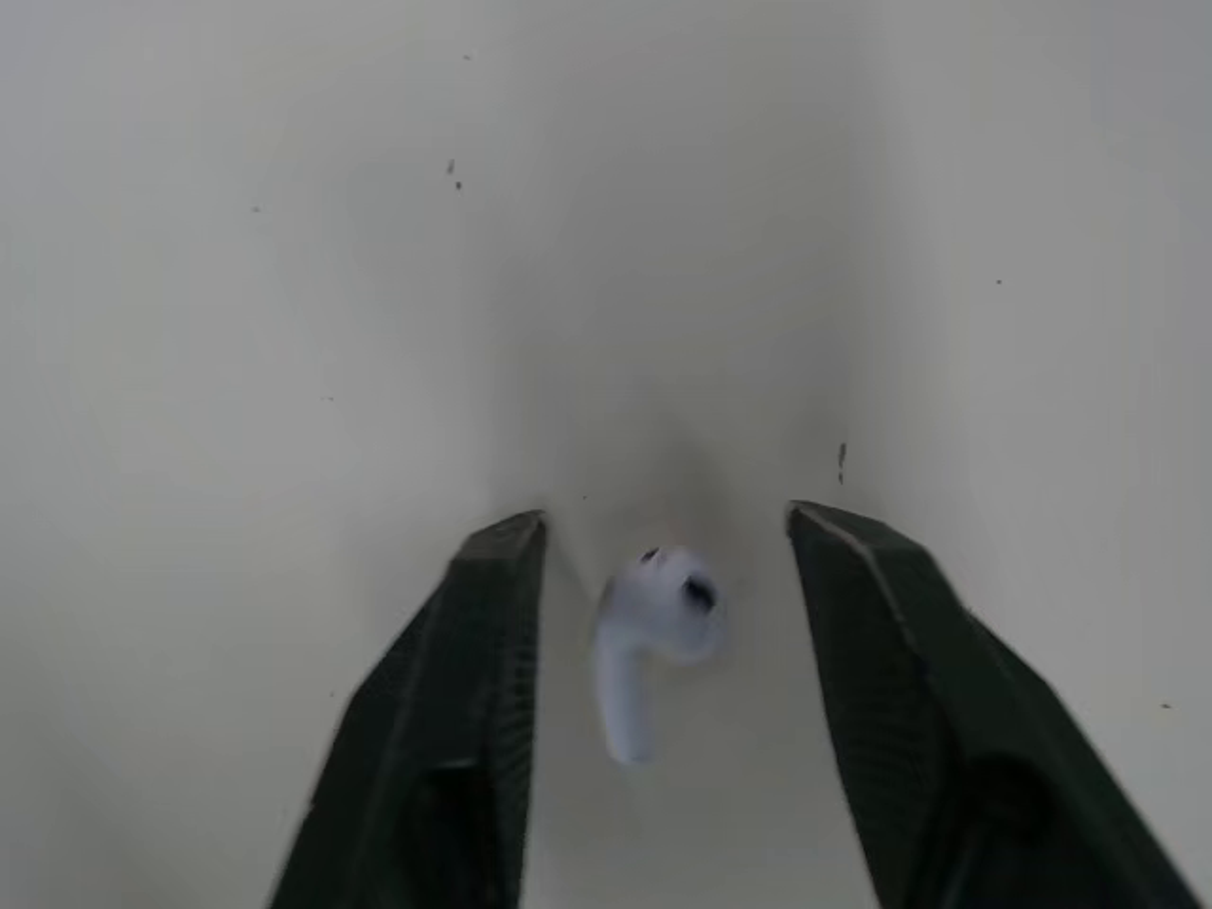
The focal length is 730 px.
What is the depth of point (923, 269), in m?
0.099
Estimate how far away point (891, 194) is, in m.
0.096
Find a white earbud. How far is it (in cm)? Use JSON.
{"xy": [658, 606], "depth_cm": 9.8}
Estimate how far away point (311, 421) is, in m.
0.098
